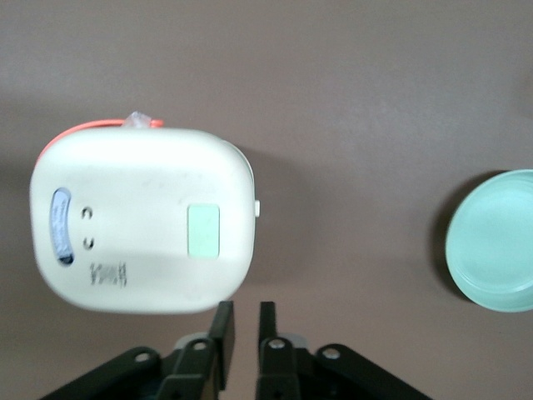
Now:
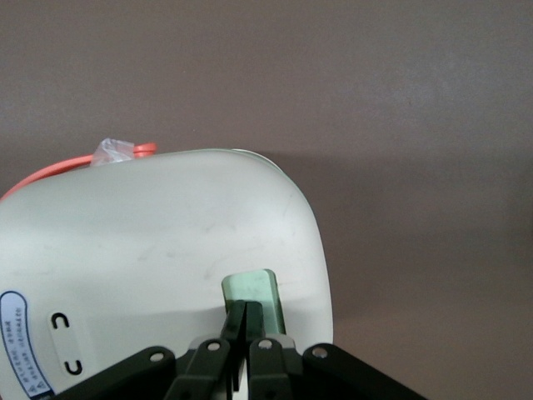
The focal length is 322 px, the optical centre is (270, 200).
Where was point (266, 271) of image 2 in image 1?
[215, 207]
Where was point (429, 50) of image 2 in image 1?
[370, 96]
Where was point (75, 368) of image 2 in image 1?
[89, 244]
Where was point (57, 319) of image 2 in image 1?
[86, 211]
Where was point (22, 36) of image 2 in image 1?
[76, 24]
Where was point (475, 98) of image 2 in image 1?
[397, 137]
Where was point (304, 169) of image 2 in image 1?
[266, 164]
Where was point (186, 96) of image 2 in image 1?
[189, 93]
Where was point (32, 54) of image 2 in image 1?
[81, 39]
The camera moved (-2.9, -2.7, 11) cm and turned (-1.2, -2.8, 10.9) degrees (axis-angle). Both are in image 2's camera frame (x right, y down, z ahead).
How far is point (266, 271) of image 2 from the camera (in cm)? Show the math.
Same point in image 1: (215, 207)
Lens distortion: small
Corrected for the turn = (215, 207) rotated by (1.2, 2.8, -10.9) degrees = (233, 209)
Disparity in y = 209 - 271 = -62 px
Pixels from centre = 209 - 200 = 9 px
Depth = (focal length * move down - pixels from centre * move ahead) / disparity = (322 * (-2.7) - 9 * 11) / (-62) = (-869.4 - 99) / (-62) = -968.4 / (-62) = 15.6 cm
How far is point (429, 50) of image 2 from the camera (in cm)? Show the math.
Same point in image 1: (370, 96)
Lens distortion: small
Corrected for the turn = (370, 96) rotated by (1.2, 2.8, -10.9) degrees = (365, 68)
Disparity in x = 365 - 429 = -64 px
Pixels from centre = 365 - 270 = 95 px
Depth = (focal length * move right - pixels from centre * move ahead) / disparity = (322 * (-2.9) - 95 * 11) / (-64) = (-933.8 - 1045) / (-64) = -1978.8 / (-64) = 30.9 cm
